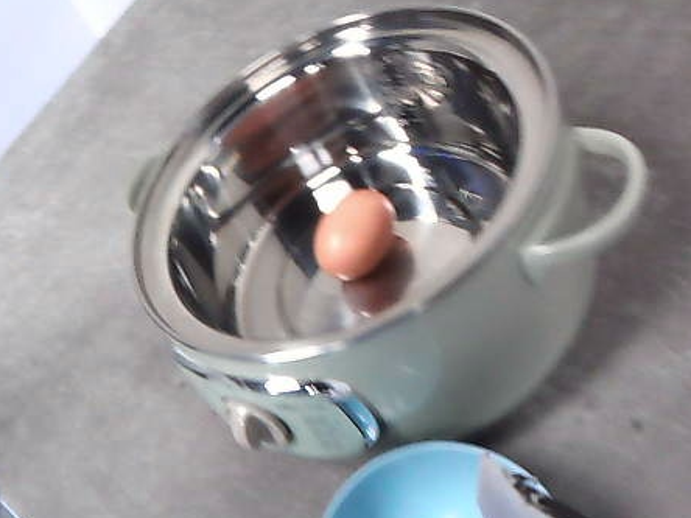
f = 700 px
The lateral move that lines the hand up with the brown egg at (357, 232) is 2.6 inches to the right.
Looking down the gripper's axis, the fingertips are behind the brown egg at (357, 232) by 11.3 inches.
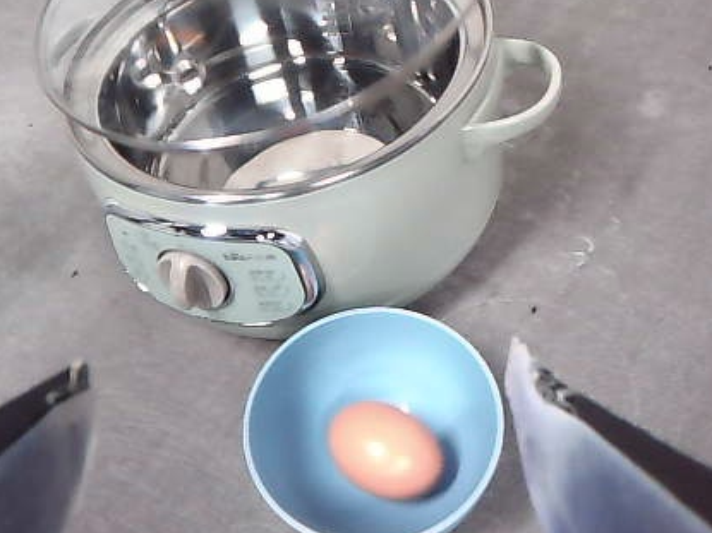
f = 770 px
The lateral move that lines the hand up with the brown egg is 1.5 inches to the right.
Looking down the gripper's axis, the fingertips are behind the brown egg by 7.3 inches.
